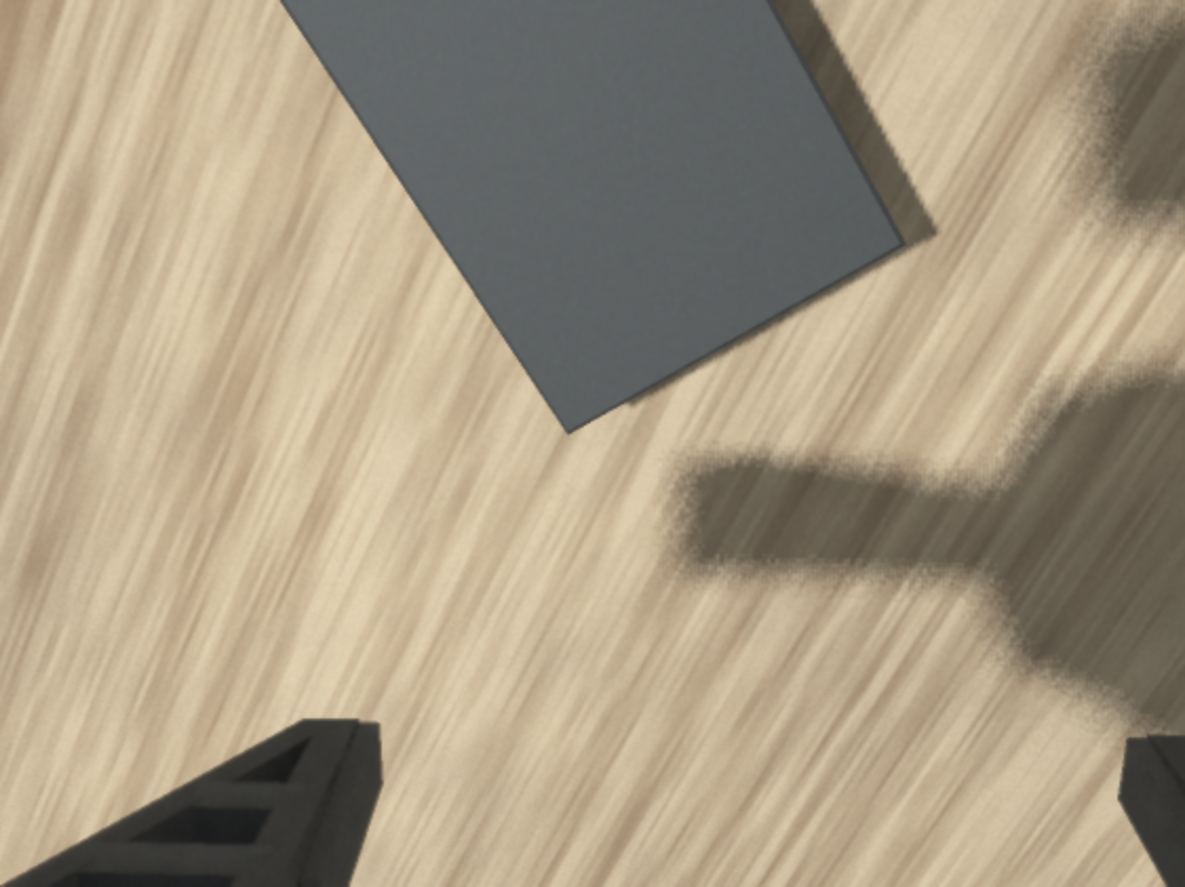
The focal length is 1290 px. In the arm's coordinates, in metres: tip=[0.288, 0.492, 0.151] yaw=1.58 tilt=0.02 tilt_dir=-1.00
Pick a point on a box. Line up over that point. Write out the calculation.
Box: at (576, 106)
Spot straight below the gripper: (716, 375)
Gap right in the picture: about -0.022 m
Gap up in the picture: about 0.047 m
Picture right, in the arm's axes = (cos(yaw), sin(yaw)) = (cos(1.58), sin(1.58)) = (-0.009, 1.000)
Picture up, in the arm's axes = (-sin(yaw), cos(yaw)) = (-1.000, -0.009)
Move = gap right * picture right + gap up * picture up = -0.022 * (-0.009, 1.000) + 0.047 * (-1.000, -0.009) = (-0.047, -0.022) m
Goal = tip + move = (0.288, 0.492) + (-0.047, -0.022) = (0.241, 0.470) m
Distance to move = sqrt((-0.047)^2 + (-0.022)^2) = 0.052 m
Lined up to begin with (within 0.02 m)? 0.052 >= 0.02, so no
